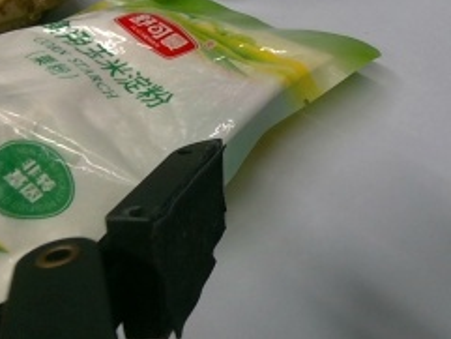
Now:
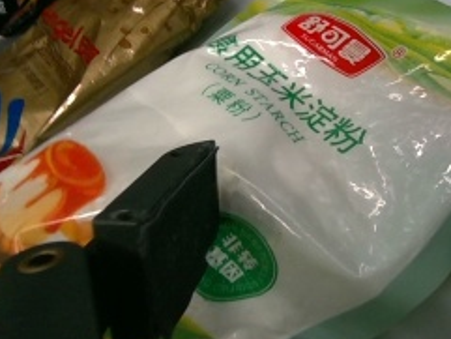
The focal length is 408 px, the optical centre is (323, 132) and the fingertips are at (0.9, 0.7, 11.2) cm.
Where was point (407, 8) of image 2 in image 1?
[228, 19]
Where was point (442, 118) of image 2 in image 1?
[230, 86]
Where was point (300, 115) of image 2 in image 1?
[118, 80]
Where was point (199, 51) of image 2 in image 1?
[31, 29]
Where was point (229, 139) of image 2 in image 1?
[42, 89]
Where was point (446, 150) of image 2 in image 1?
[228, 105]
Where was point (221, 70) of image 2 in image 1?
[49, 43]
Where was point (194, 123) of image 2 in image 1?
[12, 75]
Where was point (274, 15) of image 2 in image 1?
[110, 12]
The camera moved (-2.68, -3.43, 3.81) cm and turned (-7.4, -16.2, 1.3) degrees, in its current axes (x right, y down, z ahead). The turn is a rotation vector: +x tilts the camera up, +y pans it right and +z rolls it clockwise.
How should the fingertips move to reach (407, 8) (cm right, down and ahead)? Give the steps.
In image 1: (228, 19)
Lens distortion: small
Without the rotation = (228, 19) rotated by (7.4, 16.2, -1.3) degrees = (340, -36)
Disparity in x = 340 - 407 = -67 px
Pixels from centre = 340 - 323 = 17 px
Depth = (focal length · move right - pixels from centre · move ahead) / disparity = (408 · (-2.68) - 17 · 3.81) / (-67) = (-1093.44 - 64.77) / (-67) = -1158.21 / (-67) = 17.3 cm
Right of the camera = (x - centre x) · depth / focal length = (407 - 323) · 17.3 / 408 = 3.6 cm
Down from the camera = (y - centre y) · depth / focal length = (8 - 132) · 17.3 / 408 = -5.3 cm
Offset = (right, down, depth) - fingertips = (3.6, -5.3, 17.3) - (0.9, 0.7, 11.2) = (2.7, -6.0, 6.1) cm
Would closing now pinch that exact spot? no
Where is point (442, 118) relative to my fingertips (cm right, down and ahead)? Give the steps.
In image 1: (230, 86)
Lens distortion: small
Without the rotation = (230, 86) rotated by (7.4, 16.2, -1.3) degrees = (345, 34)
Disparity in x = 345 - 442 = -97 px
Pixels from centre = 345 - 323 = 22 px
Depth = (focal length · move right - pixels from centre · move ahead) / disparity = (408 · (-2.68) - 22 · 3.81) / (-97) = (-1093.44 - 83.82) / (-97) = -1177.26 / (-97) = 12.1 cm
Right of the camera = (x - centre x) · depth / focal length = (442 - 323) · 12.1 / 408 = 3.5 cm
Down from the camera = (y - centre y) · depth / focal length = (118 - 132) · 12.1 / 408 = -0.4 cm
Offset = (right, down, depth) - fingertips = (3.5, -0.4, 12.1) - (0.9, 0.7, 11.2) = (2.6, -1.1, 0.9) cm
Would closing now pinch that exact spot? maybe
